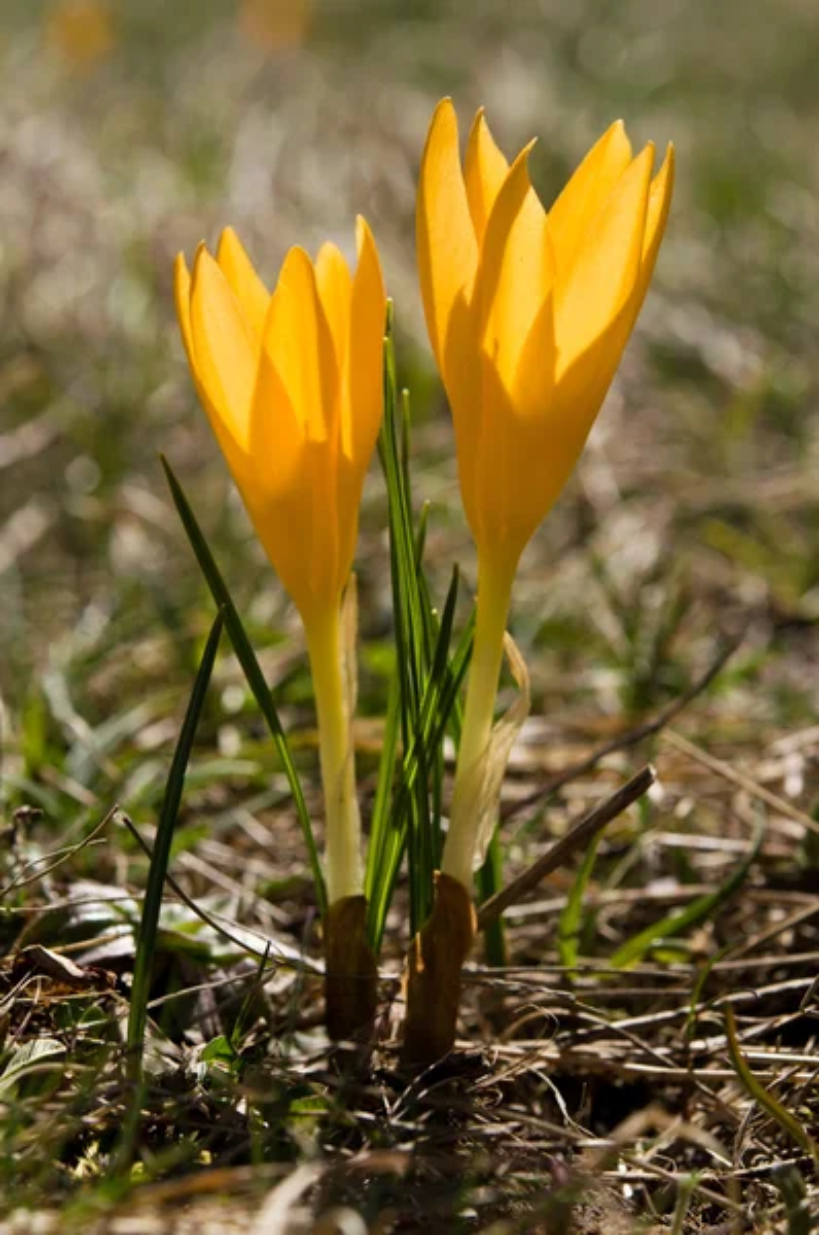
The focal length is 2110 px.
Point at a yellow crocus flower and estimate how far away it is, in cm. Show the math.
Location: (521, 353)
Edges: (459, 877), (527, 149)
Span in the image = sqrt((527 - 459)^2 + (877 - 149)^2) = 731 px
True span ≈ 7.2 cm
Distance from the camera = focal length * true span / span in the image = 2110 * 7.2 / 731 = 20.8 cm
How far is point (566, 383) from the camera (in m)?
0.21
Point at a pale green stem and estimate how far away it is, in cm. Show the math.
Location: (478, 715)
Edges: (466, 888), (503, 562)
Span in the image = sqrt((503 - 466)^2 + (888 - 562)^2) = 328 px
True span ≈ 3.5 cm
Distance from the camera = focal length * true span / span in the image = 2110 * 3.5 / 328 = 22.5 cm
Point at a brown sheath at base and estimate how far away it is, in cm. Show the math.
Location: (437, 974)
Edges: (420, 1063), (455, 879)
Span in the image = sqrt((455 - 420)^2 + (1063 - 879)^2) = 187 px
True span ≈ 2.1 cm
Distance from the camera = focal length * true span / span in the image = 2110 * 2.1 / 187 = 23.7 cm
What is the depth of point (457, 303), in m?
0.21
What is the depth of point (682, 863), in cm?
29.4
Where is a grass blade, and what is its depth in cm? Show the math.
Location: (165, 855)
Edges: (128, 1073), (219, 612)
Span in the image = sqrt((219 - 128)^2 + (1073 - 612)^2) = 470 px
True span ≈ 4.9 cm
Distance from the camera = focal length * true span / span in the image = 2110 * 4.9 / 470 = 22.0 cm
